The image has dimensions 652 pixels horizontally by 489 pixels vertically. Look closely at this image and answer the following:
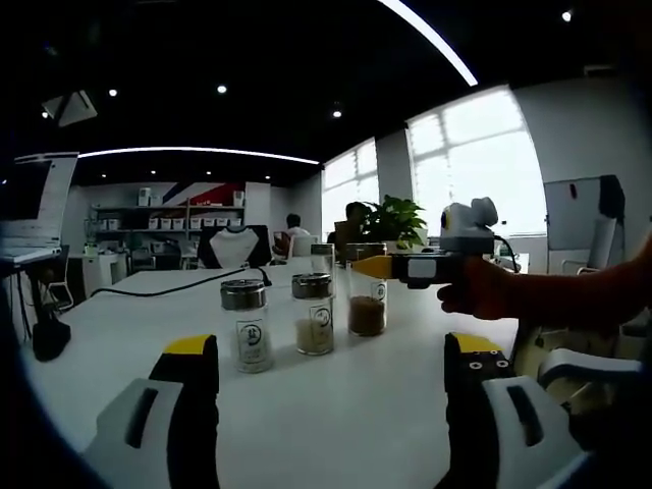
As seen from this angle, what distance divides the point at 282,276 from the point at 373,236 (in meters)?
0.484

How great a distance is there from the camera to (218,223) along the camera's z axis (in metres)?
4.451

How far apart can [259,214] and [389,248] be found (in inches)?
184.07

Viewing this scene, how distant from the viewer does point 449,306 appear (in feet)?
0.758

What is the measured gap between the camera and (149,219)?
3527 millimetres

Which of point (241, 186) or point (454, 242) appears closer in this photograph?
point (454, 242)

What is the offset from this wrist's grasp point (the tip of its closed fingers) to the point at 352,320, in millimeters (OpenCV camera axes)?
(29, 50, 141)

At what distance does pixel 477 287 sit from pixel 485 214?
0.087 metres

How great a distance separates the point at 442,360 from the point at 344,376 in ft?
0.340

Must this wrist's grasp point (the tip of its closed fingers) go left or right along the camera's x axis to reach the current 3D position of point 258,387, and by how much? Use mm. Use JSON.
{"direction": "left", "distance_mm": 62}

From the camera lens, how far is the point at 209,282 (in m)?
0.627

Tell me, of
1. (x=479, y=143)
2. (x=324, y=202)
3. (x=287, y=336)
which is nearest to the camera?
(x=287, y=336)

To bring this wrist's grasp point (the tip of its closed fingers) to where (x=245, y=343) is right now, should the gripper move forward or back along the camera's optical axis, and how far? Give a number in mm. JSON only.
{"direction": "forward", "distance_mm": 43}

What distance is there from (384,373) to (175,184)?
230.46 inches

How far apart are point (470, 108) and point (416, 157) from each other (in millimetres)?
1072

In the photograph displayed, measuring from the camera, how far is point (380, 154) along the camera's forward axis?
10.224 feet

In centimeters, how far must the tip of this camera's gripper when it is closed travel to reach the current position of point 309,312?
9.4

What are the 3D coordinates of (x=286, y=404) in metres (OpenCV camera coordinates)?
(-0.036, 0.124, 0.127)

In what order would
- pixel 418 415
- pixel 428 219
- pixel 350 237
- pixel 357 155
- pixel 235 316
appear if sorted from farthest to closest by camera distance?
pixel 357 155, pixel 428 219, pixel 350 237, pixel 235 316, pixel 418 415

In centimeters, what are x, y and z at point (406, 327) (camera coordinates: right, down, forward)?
(10.7, 12.1, 27.9)

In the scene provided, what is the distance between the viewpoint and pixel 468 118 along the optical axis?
189.9 centimetres

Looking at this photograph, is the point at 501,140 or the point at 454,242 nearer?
the point at 454,242

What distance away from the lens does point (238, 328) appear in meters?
0.167

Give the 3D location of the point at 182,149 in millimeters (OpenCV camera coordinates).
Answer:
(-2597, -1627, 2766)

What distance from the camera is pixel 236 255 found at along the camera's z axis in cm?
118.1

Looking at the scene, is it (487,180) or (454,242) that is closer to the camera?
(454,242)

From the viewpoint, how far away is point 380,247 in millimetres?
266
